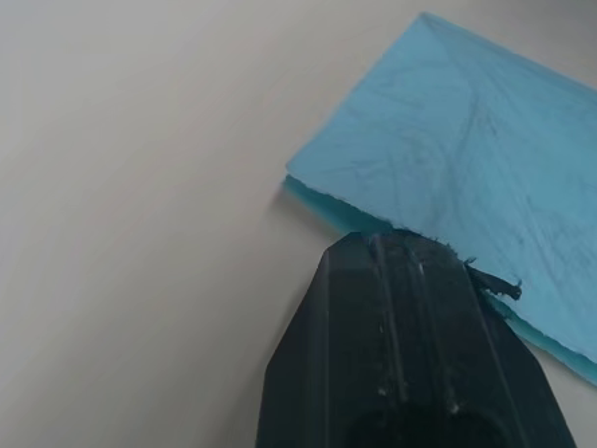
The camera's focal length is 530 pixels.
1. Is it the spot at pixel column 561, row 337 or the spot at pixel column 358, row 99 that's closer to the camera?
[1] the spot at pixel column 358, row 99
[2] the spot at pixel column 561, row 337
[2]
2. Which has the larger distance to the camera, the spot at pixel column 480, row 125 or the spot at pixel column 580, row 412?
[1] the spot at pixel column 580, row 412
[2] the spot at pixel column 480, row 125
[2]
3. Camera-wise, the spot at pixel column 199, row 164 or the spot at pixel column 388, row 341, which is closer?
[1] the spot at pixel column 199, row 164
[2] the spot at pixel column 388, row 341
[2]
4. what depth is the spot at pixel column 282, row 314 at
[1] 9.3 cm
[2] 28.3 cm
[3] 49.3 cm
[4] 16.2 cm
[1]
